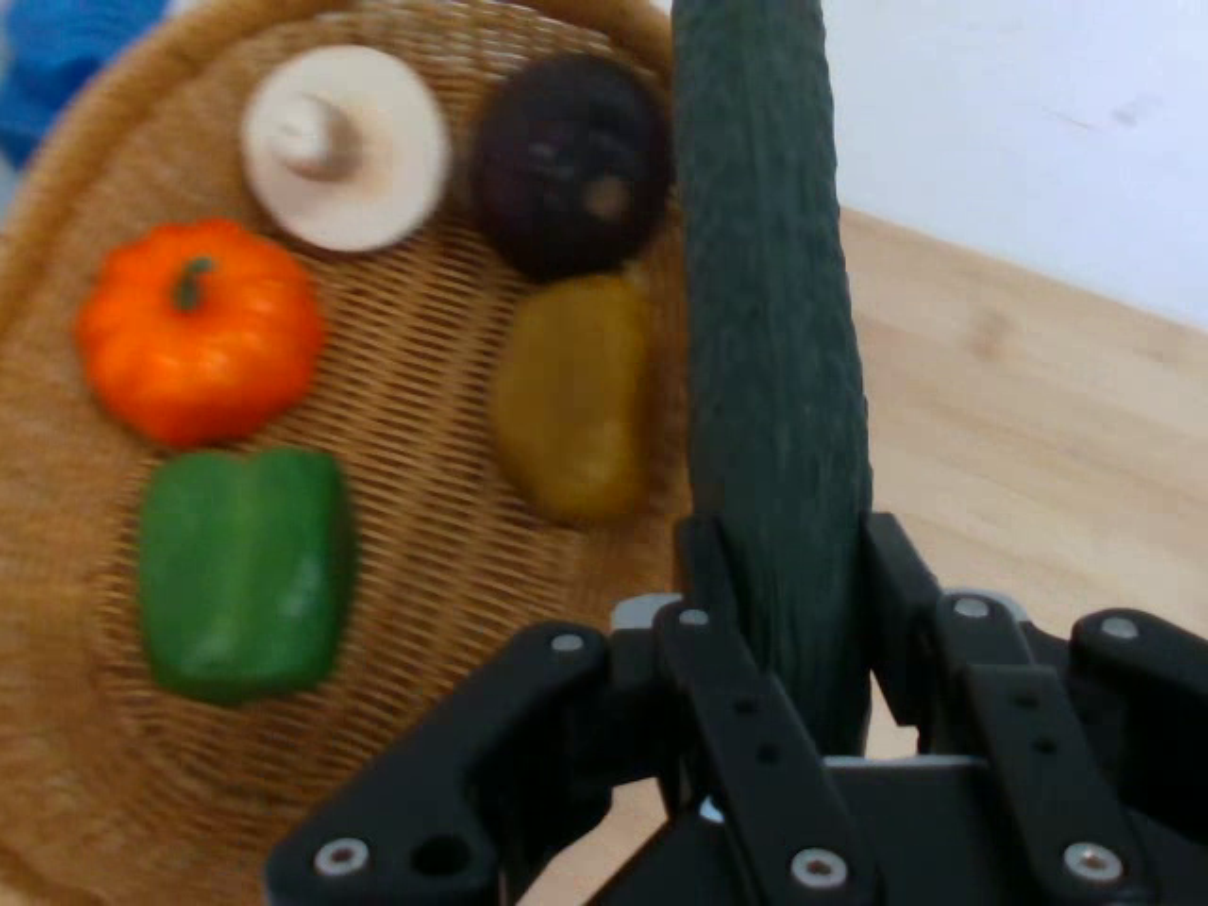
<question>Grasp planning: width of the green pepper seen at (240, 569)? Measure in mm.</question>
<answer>67</answer>
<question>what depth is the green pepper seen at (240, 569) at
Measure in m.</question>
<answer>0.353</answer>
